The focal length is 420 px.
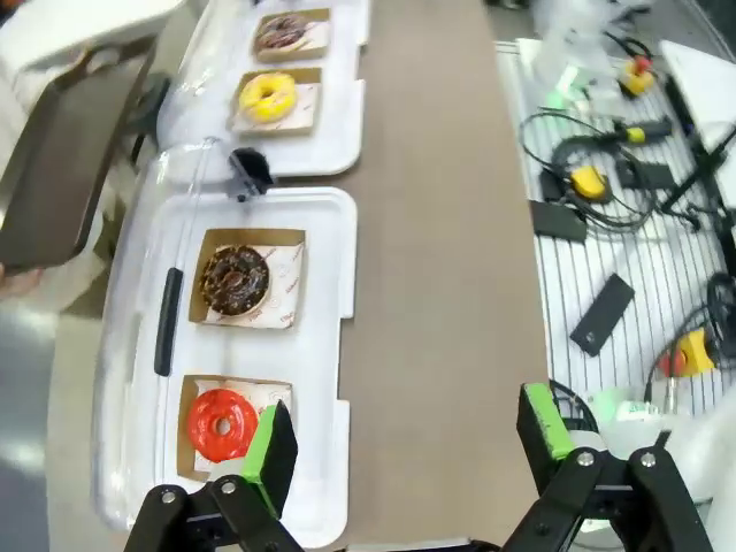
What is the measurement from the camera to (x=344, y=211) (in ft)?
1.767

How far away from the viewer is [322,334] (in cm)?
50.4

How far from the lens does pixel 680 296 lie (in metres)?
0.636

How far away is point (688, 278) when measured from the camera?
0.645m

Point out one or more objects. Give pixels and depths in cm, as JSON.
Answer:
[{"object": "red donut", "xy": [222, 422], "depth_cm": 46.2}, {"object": "slatted rack", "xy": [620, 263], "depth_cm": 66.4}]

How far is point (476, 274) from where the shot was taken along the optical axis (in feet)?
1.724

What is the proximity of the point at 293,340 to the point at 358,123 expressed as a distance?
32.4cm

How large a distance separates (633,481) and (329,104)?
0.647m

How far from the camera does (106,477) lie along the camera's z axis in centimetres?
30.4

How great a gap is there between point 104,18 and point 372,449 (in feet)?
4.180

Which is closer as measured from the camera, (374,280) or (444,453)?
(444,453)

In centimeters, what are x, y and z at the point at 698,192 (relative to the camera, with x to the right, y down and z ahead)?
(72.9, -19.7, 69.5)

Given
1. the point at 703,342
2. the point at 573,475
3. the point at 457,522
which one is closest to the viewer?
the point at 573,475

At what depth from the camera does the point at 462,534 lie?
0.422 m

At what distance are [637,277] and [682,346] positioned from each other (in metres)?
0.156

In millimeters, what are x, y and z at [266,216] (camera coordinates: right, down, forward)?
(-137, -88, 548)

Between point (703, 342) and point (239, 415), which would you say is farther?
point (703, 342)

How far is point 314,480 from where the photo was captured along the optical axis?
449 mm
